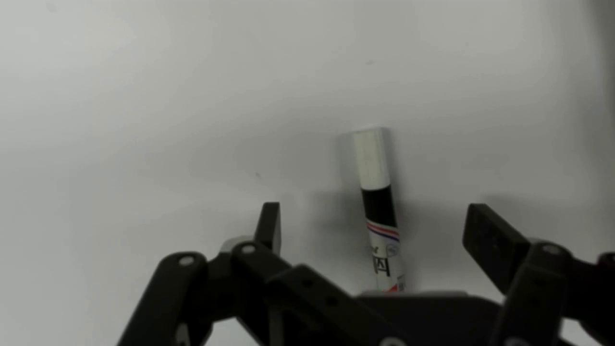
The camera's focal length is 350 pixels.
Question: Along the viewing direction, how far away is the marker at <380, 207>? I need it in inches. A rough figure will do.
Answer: 7 inches

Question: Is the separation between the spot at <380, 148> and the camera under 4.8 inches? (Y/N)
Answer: N

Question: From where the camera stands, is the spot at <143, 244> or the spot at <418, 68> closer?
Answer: the spot at <418, 68>

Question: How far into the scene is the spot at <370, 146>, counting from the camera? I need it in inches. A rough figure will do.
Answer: 7 inches

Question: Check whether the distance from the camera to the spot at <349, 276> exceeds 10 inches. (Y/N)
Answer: N

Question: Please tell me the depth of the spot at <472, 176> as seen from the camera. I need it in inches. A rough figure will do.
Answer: 7 inches

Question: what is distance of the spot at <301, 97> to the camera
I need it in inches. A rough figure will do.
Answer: 7 inches

